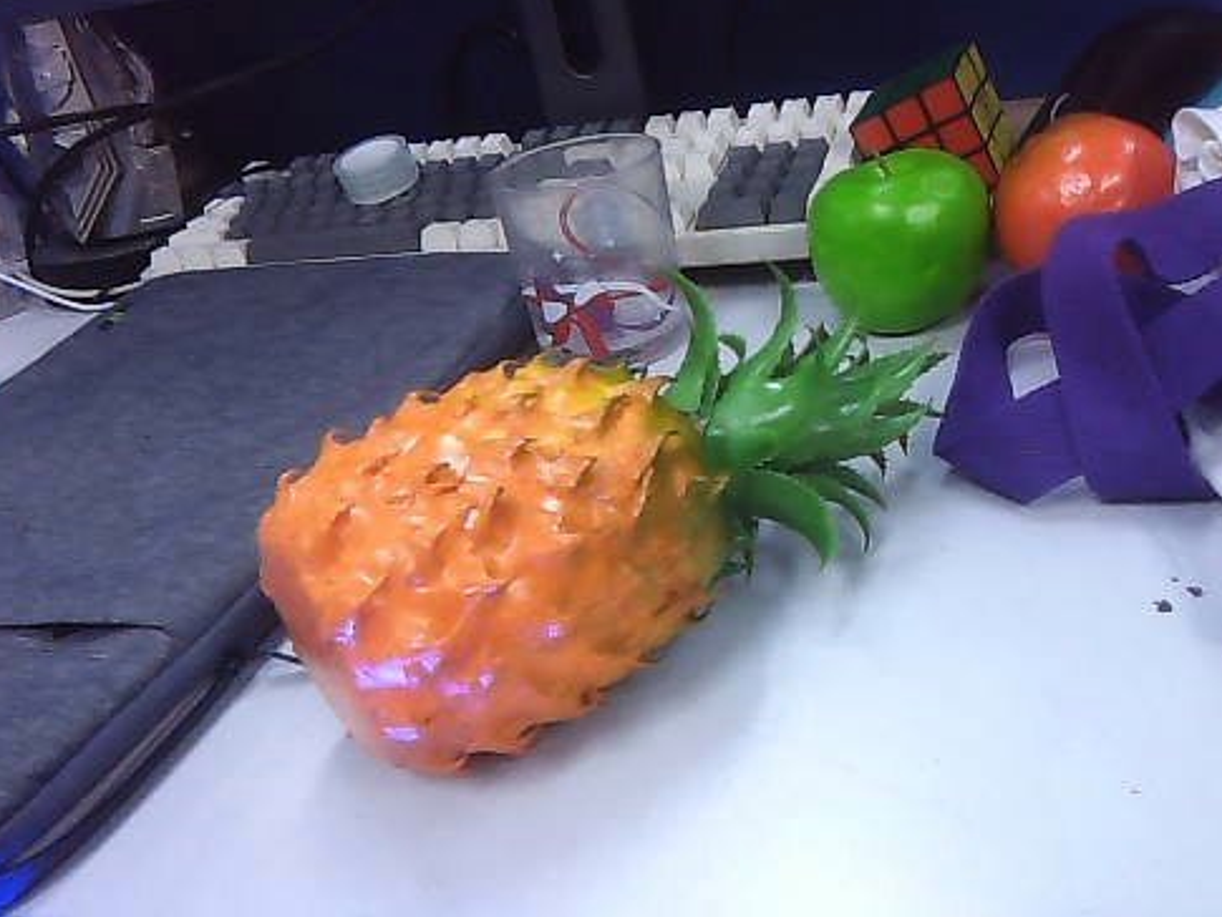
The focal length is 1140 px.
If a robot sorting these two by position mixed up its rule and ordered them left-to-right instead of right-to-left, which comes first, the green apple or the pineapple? the pineapple
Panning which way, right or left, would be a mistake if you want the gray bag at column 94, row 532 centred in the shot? right
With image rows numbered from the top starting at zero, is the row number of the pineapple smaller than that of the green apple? no
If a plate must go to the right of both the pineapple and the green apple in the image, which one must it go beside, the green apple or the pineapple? the green apple
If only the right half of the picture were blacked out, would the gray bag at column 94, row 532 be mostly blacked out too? no
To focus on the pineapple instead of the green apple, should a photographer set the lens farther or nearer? nearer
